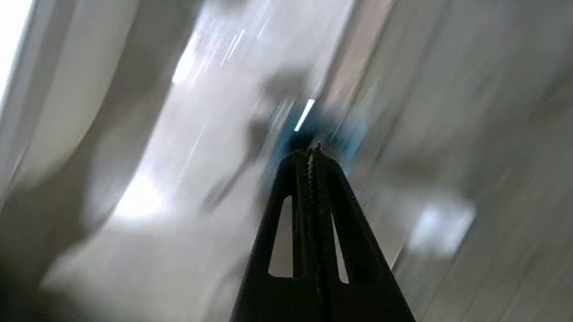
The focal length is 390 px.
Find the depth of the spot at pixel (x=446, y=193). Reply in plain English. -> The estimated depth of the spot at pixel (x=446, y=193) from the camera is 27.8 in.
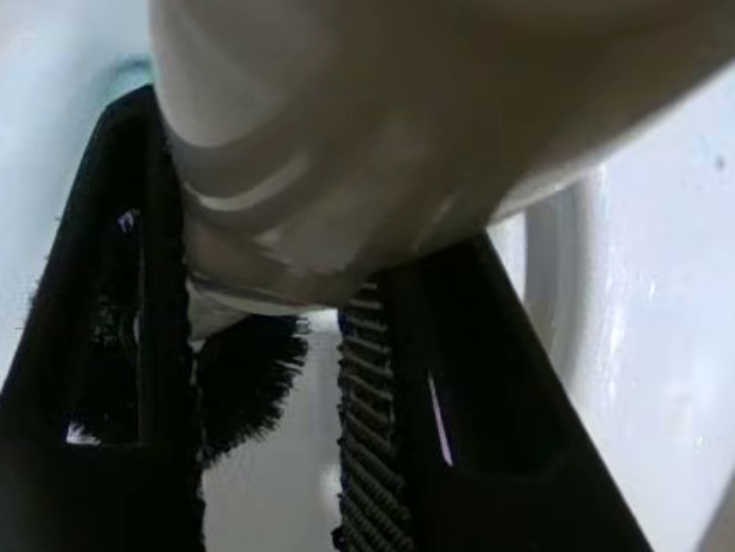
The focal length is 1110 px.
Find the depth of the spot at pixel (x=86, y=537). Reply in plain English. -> The estimated depth of the spot at pixel (x=86, y=537) from the camera is 3.0 in.
